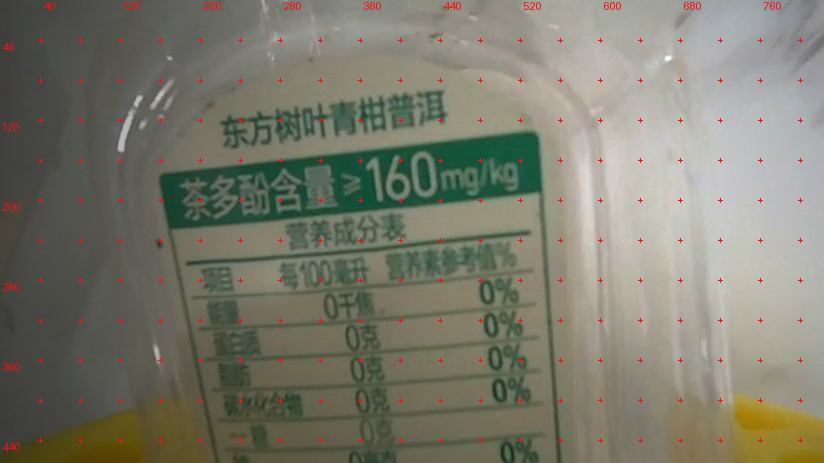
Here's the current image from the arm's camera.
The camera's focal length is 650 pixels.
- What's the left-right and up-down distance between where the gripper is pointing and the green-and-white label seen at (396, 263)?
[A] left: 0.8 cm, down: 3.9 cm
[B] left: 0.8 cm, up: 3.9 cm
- B
